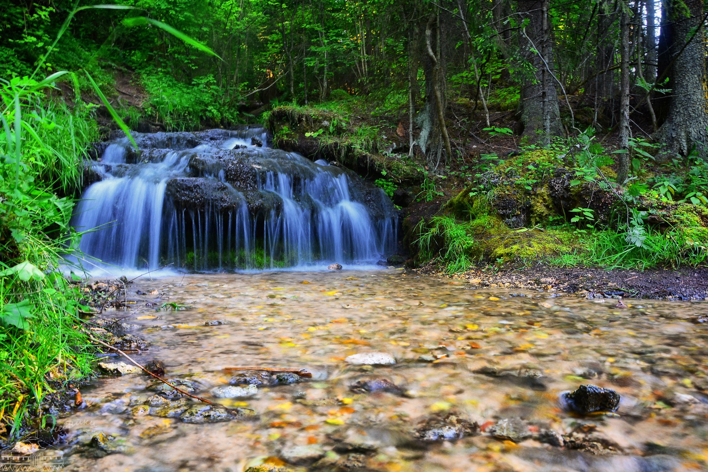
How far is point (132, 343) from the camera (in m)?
2.12
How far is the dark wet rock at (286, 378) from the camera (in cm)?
175.2
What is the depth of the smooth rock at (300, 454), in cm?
121.4
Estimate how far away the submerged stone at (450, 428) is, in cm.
135.5
